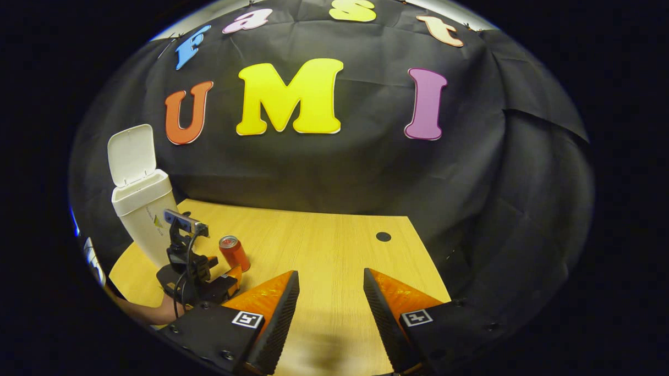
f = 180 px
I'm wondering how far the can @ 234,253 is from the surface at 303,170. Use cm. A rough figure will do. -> 38 cm
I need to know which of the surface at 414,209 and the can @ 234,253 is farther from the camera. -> the surface at 414,209
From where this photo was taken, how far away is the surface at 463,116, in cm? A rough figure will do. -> 50 cm
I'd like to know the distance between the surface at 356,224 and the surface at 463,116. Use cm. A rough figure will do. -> 66 cm
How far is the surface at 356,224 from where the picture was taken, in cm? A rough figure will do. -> 66 cm
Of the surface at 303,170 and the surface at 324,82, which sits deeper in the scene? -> the surface at 303,170
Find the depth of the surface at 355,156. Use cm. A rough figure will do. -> 58 cm
